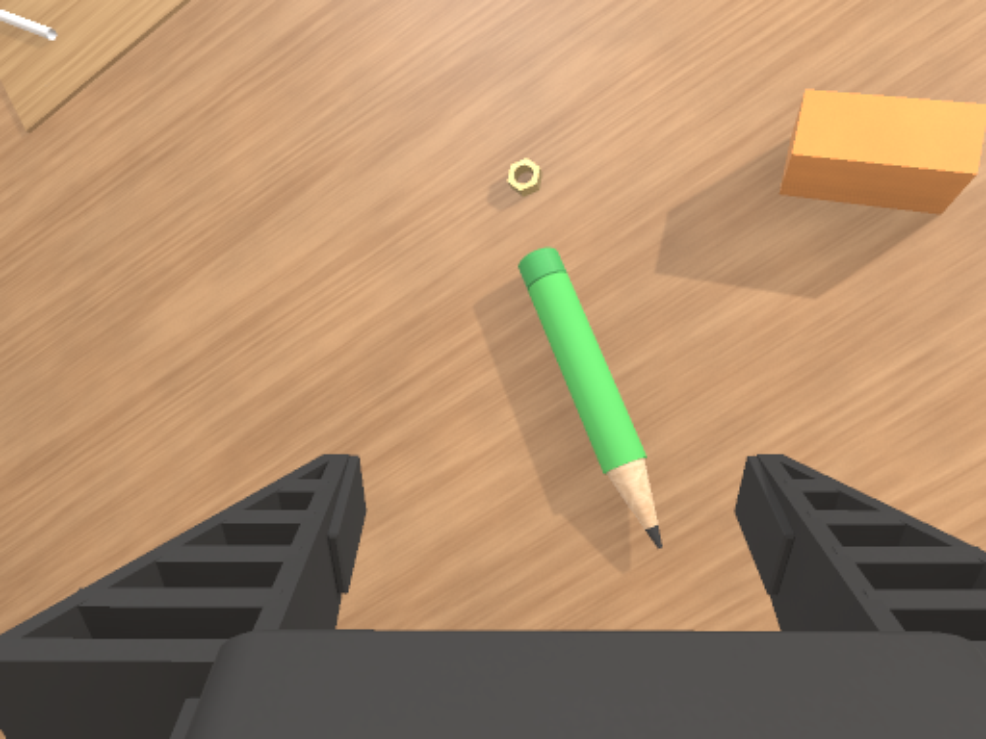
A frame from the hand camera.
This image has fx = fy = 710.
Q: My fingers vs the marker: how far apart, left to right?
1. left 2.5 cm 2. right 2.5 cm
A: 2. right 2.5 cm
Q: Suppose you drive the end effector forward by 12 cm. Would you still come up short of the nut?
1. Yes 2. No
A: 1. Yes
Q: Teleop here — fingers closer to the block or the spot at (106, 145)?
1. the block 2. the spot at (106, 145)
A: 1. the block
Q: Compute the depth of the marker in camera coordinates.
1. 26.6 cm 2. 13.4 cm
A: 1. 26.6 cm
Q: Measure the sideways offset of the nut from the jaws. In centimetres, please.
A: left 0.1 cm
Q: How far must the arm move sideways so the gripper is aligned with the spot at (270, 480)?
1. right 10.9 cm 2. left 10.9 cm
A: 2. left 10.9 cm
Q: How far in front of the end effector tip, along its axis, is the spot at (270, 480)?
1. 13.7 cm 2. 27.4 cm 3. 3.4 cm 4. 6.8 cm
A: 1. 13.7 cm
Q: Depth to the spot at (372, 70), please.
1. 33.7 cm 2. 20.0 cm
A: 1. 33.7 cm
